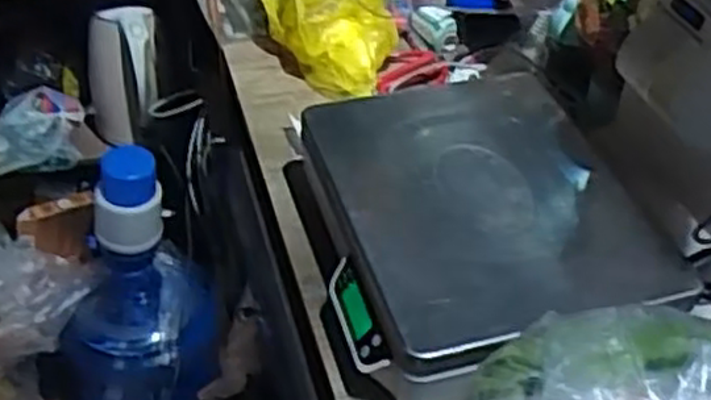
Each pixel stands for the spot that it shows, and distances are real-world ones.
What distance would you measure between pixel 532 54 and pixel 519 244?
0.45 m

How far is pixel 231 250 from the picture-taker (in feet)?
4.28

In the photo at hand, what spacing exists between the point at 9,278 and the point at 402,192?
0.81 m

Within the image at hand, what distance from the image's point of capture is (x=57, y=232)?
140.5cm

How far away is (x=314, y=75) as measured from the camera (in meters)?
1.09

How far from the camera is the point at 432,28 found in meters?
1.16

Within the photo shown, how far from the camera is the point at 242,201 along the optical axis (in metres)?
1.16

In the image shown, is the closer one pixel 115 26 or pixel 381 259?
pixel 381 259

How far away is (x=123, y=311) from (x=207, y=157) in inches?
12.75

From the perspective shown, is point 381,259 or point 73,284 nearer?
point 381,259

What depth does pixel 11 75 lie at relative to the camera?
1.58 meters

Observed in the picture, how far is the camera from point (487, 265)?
74.3cm

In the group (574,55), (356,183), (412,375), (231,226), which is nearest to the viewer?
(412,375)

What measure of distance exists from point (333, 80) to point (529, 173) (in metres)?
0.33

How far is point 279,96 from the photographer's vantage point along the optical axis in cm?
110.7

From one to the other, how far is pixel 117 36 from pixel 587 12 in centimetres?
78.6

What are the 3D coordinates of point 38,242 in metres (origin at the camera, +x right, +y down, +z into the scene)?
(-0.487, 0.066, 1.410)

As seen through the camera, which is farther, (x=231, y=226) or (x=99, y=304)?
(x=99, y=304)

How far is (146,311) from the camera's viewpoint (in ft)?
4.72

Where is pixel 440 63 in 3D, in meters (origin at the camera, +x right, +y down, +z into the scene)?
(0.105, -0.169, 1.108)

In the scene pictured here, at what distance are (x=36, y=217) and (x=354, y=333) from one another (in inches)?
32.00

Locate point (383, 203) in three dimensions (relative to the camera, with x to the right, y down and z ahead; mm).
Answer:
(25, 3, 802)

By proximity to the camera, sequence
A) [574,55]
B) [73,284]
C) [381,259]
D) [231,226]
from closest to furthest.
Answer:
[381,259] → [574,55] → [231,226] → [73,284]
